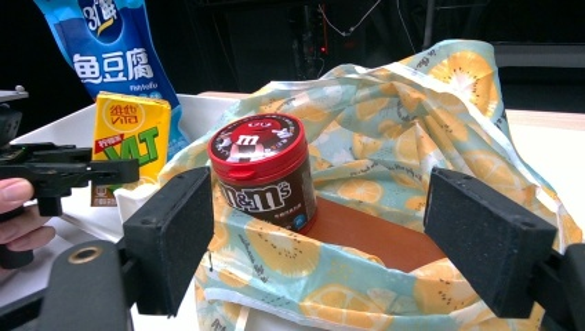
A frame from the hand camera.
1. Okay, pixel (322,55) versus the red-lidded candy tub @ (265,168): which one's closer to the camera?
The red-lidded candy tub @ (265,168) is in front.
2. Okay, pixel (404,36) versus pixel (215,69): which one's closer to the camera?
Pixel (215,69) is in front.
3. Okay, pixel (243,186) versus pixel (373,196): which one's closer to the camera?
Pixel (243,186) is in front.
4. Okay, pixel (487,137) versus pixel (330,35): which one's closer to the camera?
Pixel (487,137) is in front.
